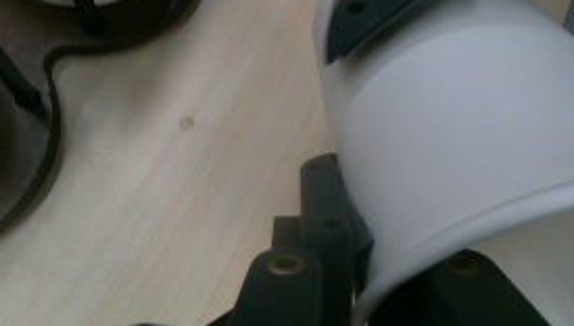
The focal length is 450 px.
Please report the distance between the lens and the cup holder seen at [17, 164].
Somewhere near 0.166 m.
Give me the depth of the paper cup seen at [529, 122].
Maybe 0.072 m.
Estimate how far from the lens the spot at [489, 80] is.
Maybe 0.079 m.
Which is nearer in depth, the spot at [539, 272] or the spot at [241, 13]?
The closer one is the spot at [539, 272].
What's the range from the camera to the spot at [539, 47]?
Maybe 0.083 m.
